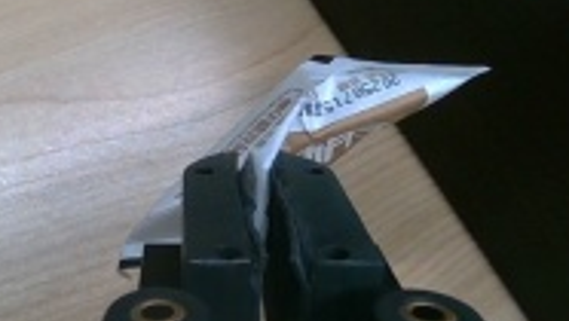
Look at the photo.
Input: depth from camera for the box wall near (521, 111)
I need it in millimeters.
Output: 146mm
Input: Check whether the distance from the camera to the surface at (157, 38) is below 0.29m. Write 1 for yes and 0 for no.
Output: 1
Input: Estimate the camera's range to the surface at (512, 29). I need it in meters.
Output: 0.139m
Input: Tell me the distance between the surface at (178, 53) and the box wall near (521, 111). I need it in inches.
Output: 3.2in
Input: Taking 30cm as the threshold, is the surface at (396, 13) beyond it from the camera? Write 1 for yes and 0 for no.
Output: 0
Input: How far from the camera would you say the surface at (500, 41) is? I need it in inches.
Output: 5.6in
